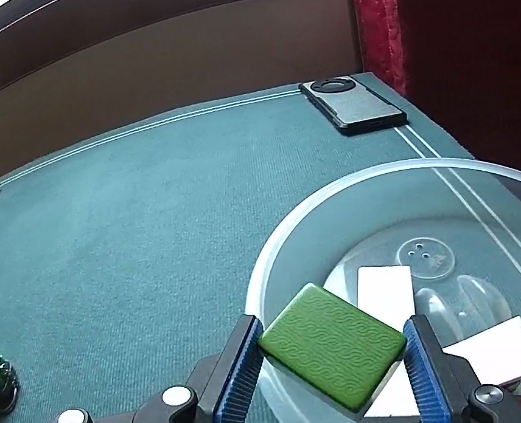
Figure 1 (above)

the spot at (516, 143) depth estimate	18.3 inches
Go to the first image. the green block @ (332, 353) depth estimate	4.0 inches
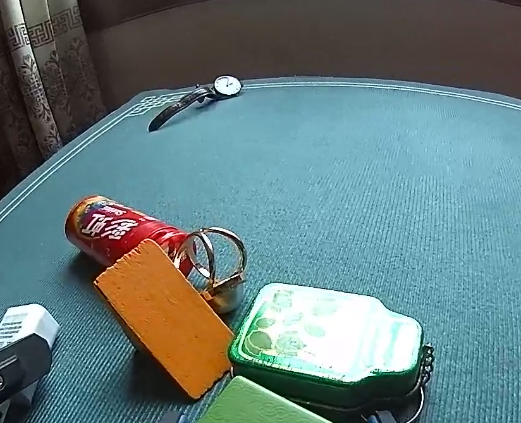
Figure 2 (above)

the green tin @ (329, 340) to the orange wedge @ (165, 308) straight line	2.4 inches
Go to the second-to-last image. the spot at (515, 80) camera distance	16.1 inches
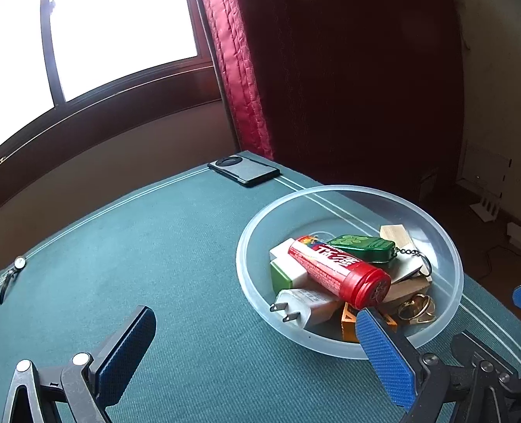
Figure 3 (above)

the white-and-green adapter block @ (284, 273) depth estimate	7.2 inches
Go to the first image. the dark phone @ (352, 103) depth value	16.0 inches
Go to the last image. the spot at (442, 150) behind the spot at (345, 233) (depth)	28.9 inches
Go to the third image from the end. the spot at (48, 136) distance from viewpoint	26.1 inches
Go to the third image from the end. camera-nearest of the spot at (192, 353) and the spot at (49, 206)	the spot at (192, 353)
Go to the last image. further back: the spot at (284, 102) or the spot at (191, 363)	the spot at (284, 102)
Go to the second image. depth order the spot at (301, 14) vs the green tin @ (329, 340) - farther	the spot at (301, 14)
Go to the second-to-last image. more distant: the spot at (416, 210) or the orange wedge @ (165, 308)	the spot at (416, 210)
